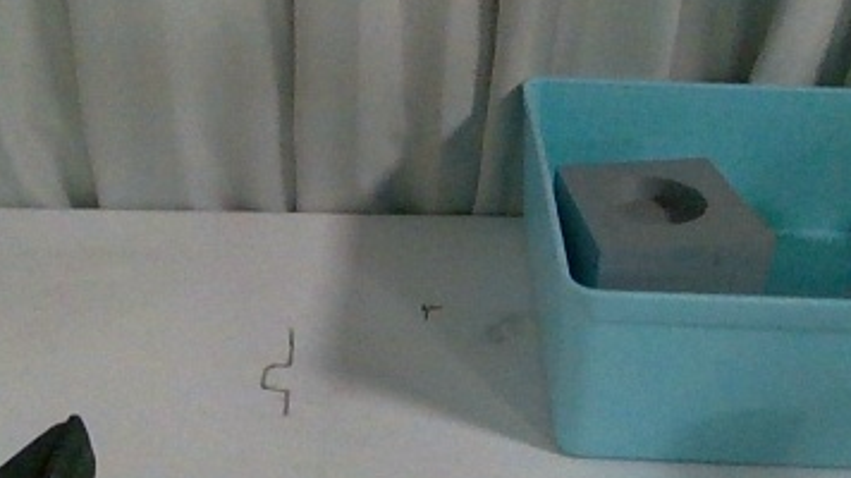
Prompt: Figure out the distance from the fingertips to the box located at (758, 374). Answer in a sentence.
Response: The separation between the fingertips and the box located at (758, 374) measures 361mm.

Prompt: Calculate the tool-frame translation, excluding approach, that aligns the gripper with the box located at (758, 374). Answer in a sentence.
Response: In gripper coordinates, pointing the fingers straight at the box located at (758, 374) calls for a shift of 162mm right and 196mm down.

